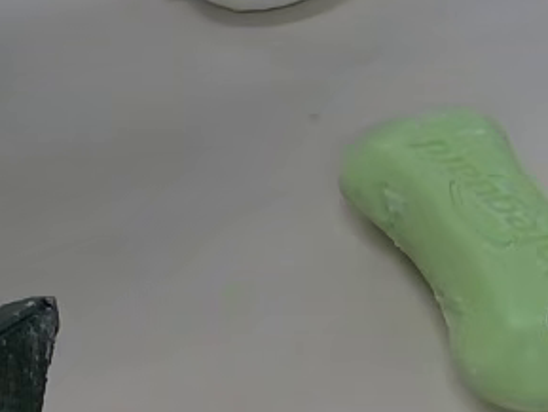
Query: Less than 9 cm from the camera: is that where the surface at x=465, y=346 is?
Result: no
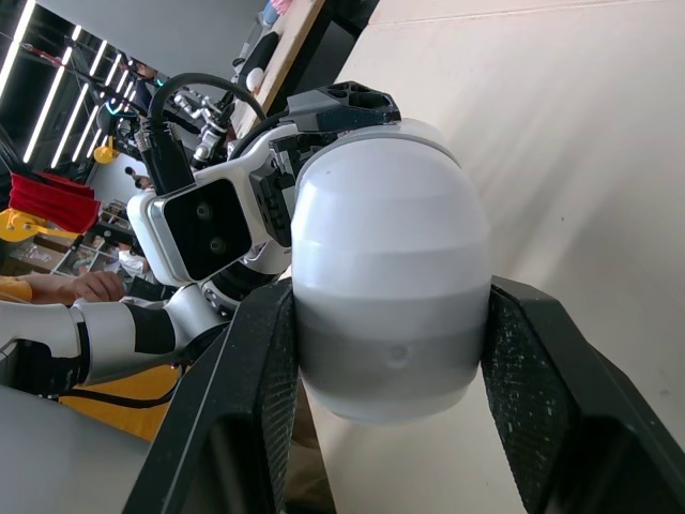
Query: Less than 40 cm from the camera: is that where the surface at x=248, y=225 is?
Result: yes
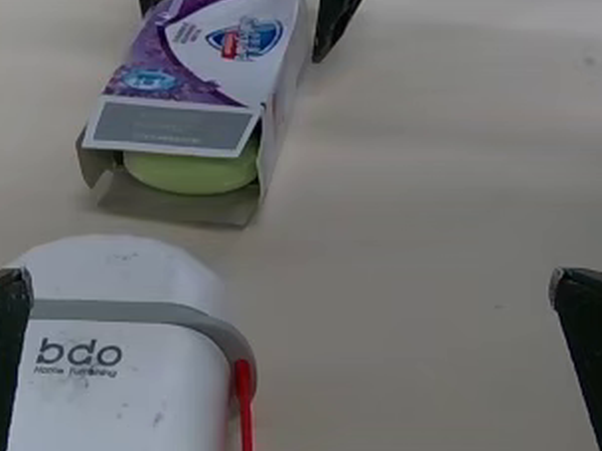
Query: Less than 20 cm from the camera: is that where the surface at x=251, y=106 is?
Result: no
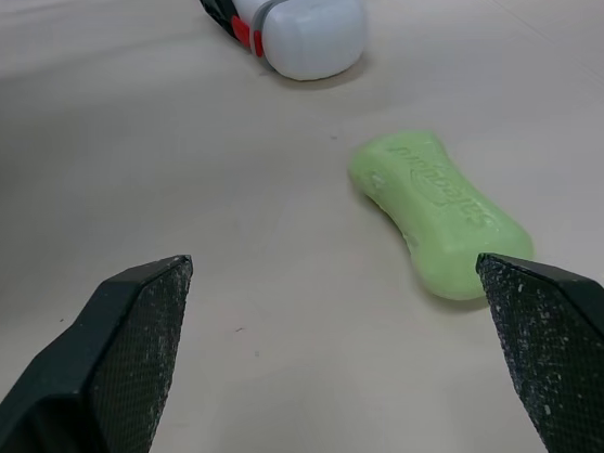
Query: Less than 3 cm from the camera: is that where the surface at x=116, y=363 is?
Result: no
